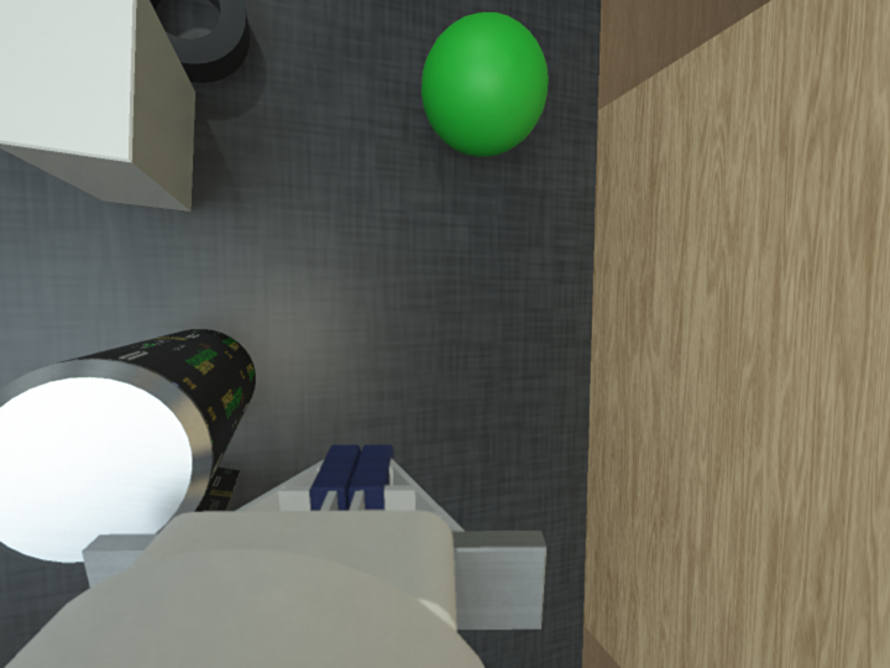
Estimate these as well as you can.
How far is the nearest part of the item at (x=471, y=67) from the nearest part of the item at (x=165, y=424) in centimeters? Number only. 15.2
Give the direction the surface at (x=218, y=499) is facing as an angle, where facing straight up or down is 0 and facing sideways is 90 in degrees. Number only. 90
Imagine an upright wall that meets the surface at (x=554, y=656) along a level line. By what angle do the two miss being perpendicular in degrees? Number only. 0
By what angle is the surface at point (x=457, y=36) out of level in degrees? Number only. 51
